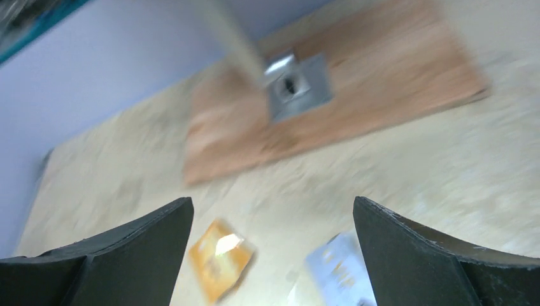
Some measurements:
[request] Estimate how much forward motion is left before the fingertips come level with the wooden board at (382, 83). (in centimeters) Return JSON.
[reply] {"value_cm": 24.1}
[request] Estimate how much forward motion is left before the fingertips come level with the metal bracket. (in centimeters) Return JSON.
[reply] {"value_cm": 26.2}
[request] Find the left/right offset of the wooden board relative to the tips of the gripper. (in centimeters) Return JSON. Use signs: + is right.
[reply] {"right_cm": 14.6}
